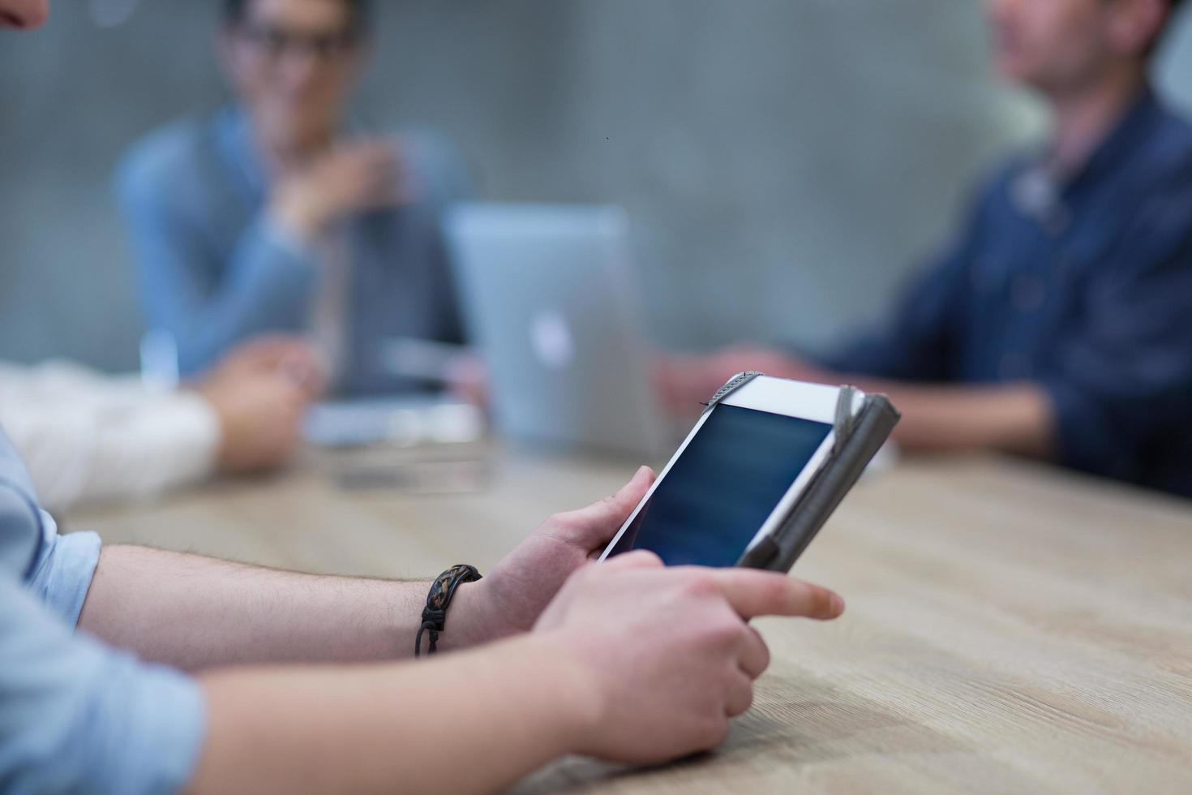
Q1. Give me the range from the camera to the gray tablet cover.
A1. Close to 3.0 ft.

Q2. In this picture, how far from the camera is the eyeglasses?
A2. Its depth is about 7.9 ft.

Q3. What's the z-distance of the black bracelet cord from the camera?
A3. The black bracelet cord sits about 3.4 ft away.

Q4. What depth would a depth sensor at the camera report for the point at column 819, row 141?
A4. The camera is 10.6 ft from the point at column 819, row 141.

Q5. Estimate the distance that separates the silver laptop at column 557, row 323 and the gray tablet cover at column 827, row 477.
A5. Approximately 3.1 ft.

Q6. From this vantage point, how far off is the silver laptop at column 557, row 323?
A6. It's about 6.0 ft away.

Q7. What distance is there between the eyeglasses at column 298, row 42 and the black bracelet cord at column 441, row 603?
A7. Around 5.1 ft.

